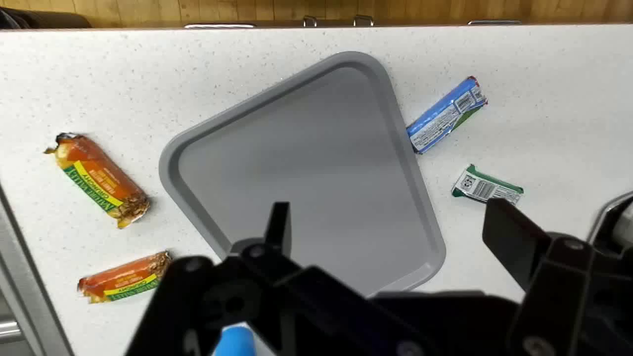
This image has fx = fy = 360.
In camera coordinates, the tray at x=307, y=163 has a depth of 48.4 centimeters.
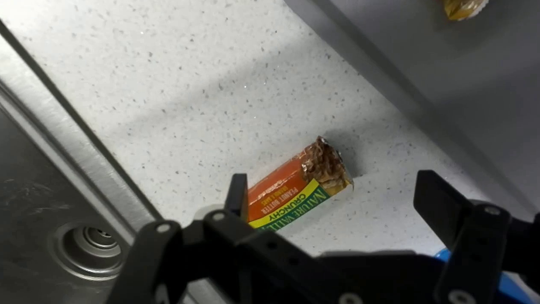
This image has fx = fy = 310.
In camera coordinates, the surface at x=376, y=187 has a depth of 27.3 centimeters.
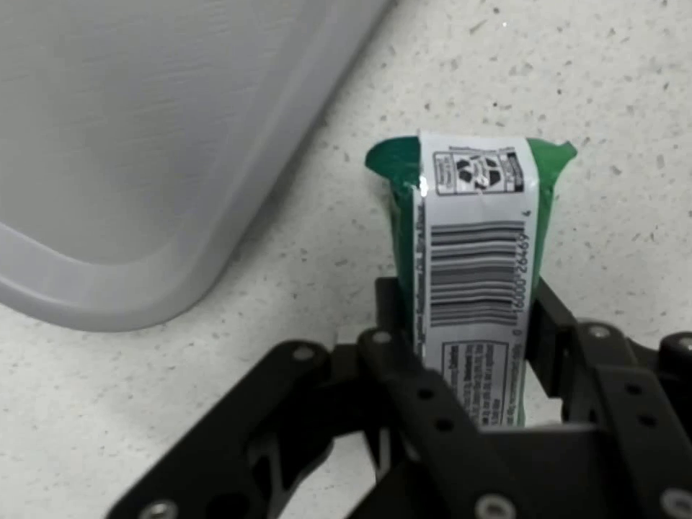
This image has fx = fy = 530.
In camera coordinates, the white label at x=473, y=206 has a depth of 13.1 centimeters.
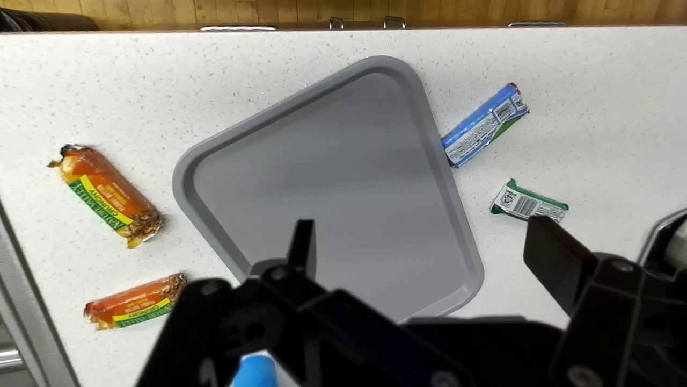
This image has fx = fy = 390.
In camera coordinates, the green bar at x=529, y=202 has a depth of 55.5 centimeters.
